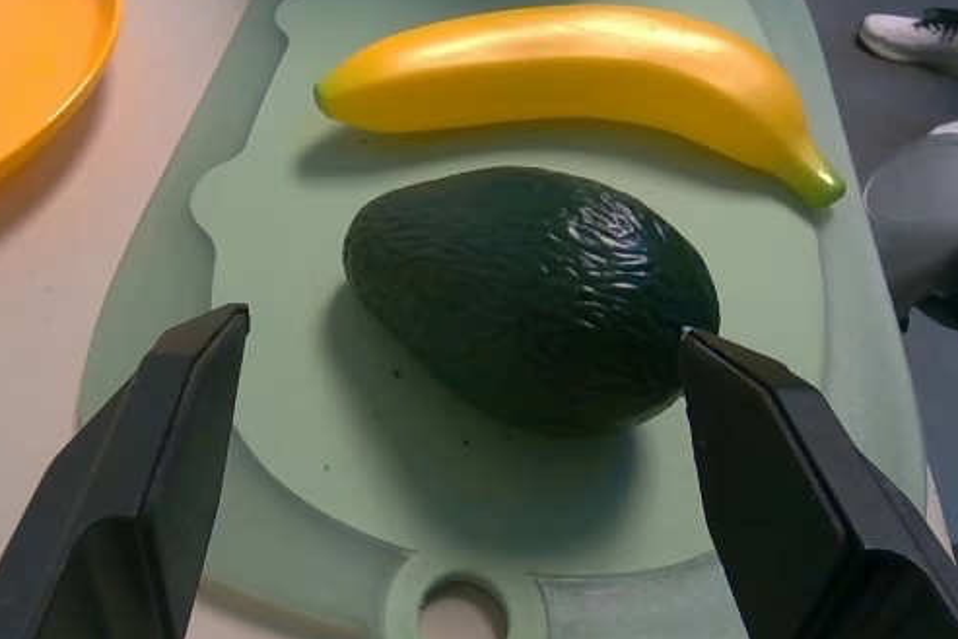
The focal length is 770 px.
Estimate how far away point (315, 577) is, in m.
0.161
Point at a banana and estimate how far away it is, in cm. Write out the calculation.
Pixel: (673, 72)
Edges: (370, 45), (805, 120)
Apparent size = √((805 - 370)² + (120 - 45)²) = 441 px
Physical size ≈ 12.8 cm
Distance = focal length × physical size / apparent size = 770 × 12.8 / 441 = 22.3 cm
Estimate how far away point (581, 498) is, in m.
0.170
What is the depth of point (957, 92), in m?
1.425
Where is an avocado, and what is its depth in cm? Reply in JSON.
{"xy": [543, 292], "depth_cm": 14.3}
